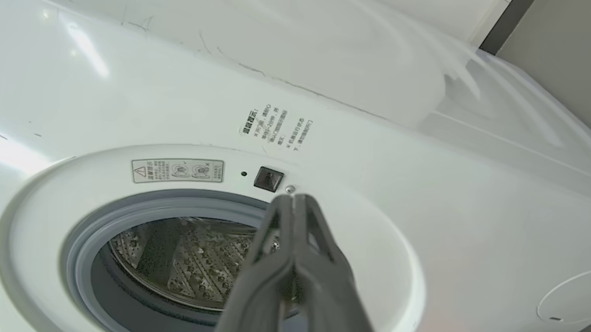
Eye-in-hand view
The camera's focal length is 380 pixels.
Question: Depth of the point at column 442, row 187 from the viewer? No need to be exact.
Answer: about 328 mm

Question: Which one is farther, camera-wise: the point at column 66, row 43 or the point at column 561, row 133?
Answer: the point at column 561, row 133

Question: Does the point at column 383, row 213 lie beyond 100 mm of the camera?
Answer: yep

Question: Depth-wise, how much farther is the point at column 114, row 306 than the point at column 262, row 142? No need to be exact.
Answer: about 199 mm

Question: Give me the range from the camera to the point at column 477, row 240. No need to be exact.
Answer: about 368 mm

